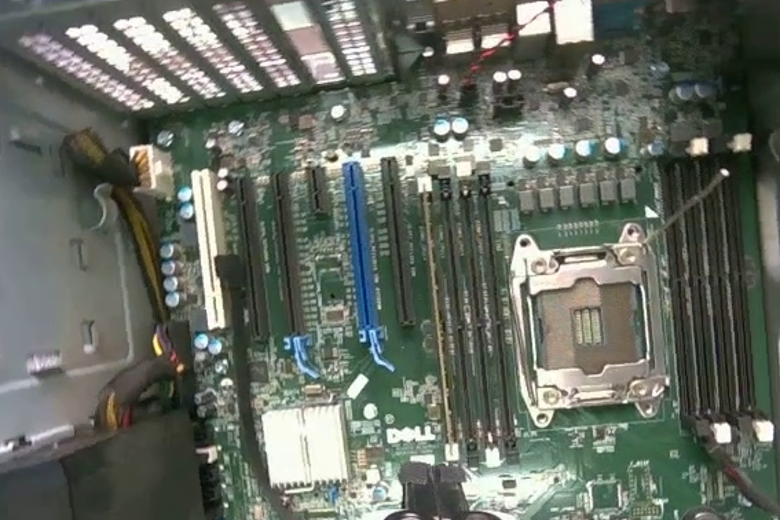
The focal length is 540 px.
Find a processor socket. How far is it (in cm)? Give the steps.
Pixel: (586, 303)
Opposite edges: (580, 247), (596, 405)
Size in the image = sqrt((596 - 580)**2 + (405 - 247)**2) = 159 px
Physical size ~ 8.3 cm
Distance = focal length * physical size / size in the image = 540 * 8.3 / 159 = 28.2 cm
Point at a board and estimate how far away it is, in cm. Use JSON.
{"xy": [622, 468], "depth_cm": 29.0}
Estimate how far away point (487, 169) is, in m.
0.271
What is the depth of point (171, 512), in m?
0.257
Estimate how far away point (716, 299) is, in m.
0.278
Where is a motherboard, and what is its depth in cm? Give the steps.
Pixel: (461, 264)
Opposite edges: (193, 327), (760, 285)
Size in the image = sqrt((760 - 193)**2 + (327 - 285)**2) = 569 px
Physical size ~ 30.6 cm
Distance = focal length * physical size / size in the image = 540 * 30.6 / 569 = 29.0 cm
